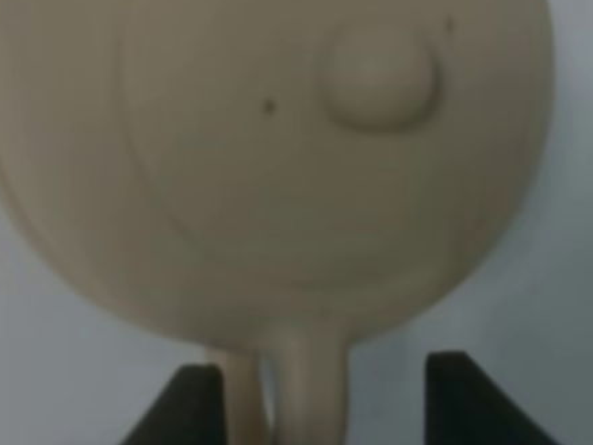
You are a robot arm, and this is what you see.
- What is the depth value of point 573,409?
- 20.6 centimetres.
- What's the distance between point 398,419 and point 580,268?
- 5.7 centimetres.
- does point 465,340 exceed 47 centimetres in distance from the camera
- No.
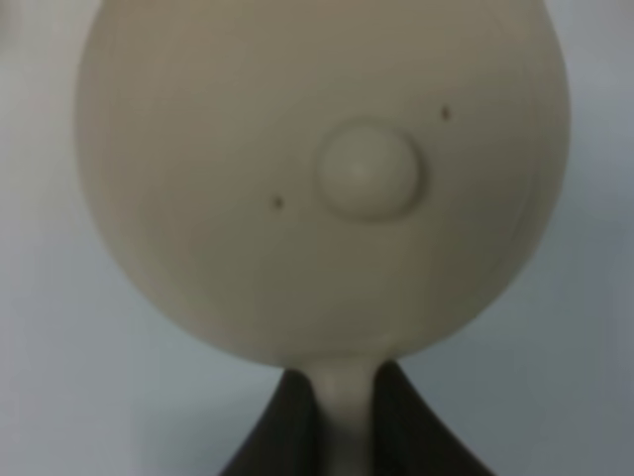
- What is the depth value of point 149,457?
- 16.9 centimetres.
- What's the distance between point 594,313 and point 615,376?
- 2.3 centimetres.
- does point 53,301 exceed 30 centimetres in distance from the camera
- No.
